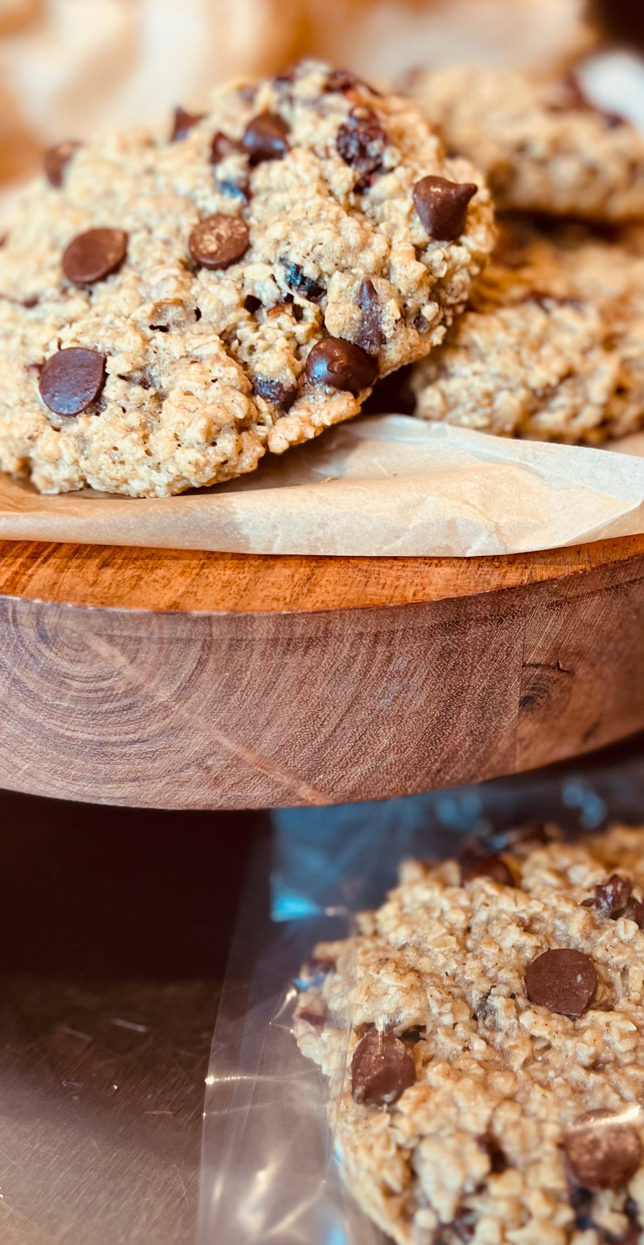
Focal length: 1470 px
Please compute the straight-line distance between the dark chocolate chip located at (602, 1150) and the milk chocolate chip located at (381, 1069).
About 32 mm.
Give me the range from the camera to the dark chocolate chip located at (602, 1150).
About 193 mm.
Range to the milk chocolate chip located at (381, 1069)?
About 206 mm.
The point at (582, 361) to the point at (595, 497), how far?
About 33 mm.
How far is the point at (471, 249) from where the picture was taken?
About 229 mm.
Find the distance between the point at (137, 758) and the camera.
About 215 mm.
